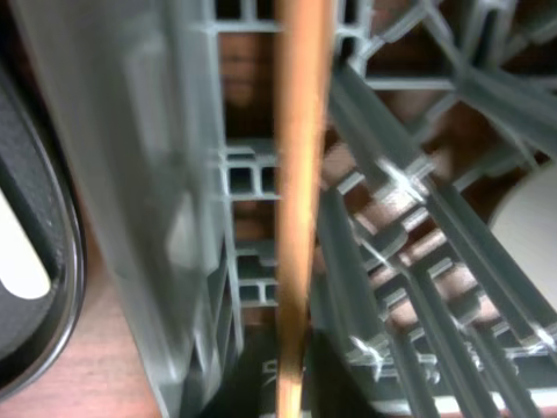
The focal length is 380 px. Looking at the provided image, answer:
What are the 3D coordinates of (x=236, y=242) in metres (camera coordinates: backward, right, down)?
(-0.179, -0.020, 0.016)

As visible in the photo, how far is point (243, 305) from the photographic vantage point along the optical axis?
19.6 cm

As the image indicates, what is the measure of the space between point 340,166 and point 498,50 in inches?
2.86

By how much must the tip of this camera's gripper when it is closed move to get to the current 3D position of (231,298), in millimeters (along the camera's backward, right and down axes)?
(-97, -26, 11)

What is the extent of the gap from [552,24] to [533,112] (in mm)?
44

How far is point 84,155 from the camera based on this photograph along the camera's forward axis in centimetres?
15.8

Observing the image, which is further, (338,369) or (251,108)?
(251,108)

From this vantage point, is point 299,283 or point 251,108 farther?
point 251,108

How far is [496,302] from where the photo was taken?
4.72 inches

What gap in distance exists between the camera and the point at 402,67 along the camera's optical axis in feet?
0.47

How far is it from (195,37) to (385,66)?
0.07 m

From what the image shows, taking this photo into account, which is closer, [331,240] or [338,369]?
[338,369]

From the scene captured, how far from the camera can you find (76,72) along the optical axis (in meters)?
0.14

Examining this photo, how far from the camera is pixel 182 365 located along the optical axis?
0.11m

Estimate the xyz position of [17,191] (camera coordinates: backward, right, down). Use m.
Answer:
(-0.172, -0.118, -0.008)

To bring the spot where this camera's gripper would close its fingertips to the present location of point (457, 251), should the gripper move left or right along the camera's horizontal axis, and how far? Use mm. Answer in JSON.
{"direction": "right", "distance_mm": 67}

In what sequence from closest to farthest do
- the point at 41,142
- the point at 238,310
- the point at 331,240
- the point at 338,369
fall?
the point at 338,369 → the point at 331,240 → the point at 41,142 → the point at 238,310

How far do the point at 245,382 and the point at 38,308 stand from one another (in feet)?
0.65

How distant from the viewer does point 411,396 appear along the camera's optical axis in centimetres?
19.9

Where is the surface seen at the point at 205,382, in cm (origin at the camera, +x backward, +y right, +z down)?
(-12.5, -2.4, 5.7)

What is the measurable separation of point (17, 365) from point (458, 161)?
0.27 m

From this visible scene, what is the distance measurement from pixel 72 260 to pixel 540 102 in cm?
19.8

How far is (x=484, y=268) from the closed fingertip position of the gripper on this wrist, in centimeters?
7.9

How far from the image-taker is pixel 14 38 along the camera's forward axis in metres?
0.14

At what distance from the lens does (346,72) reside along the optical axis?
0.13 m

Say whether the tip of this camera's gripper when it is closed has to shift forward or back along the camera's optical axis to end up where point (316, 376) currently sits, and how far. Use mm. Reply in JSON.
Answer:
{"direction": "back", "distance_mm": 25}

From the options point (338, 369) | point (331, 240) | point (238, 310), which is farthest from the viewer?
point (238, 310)
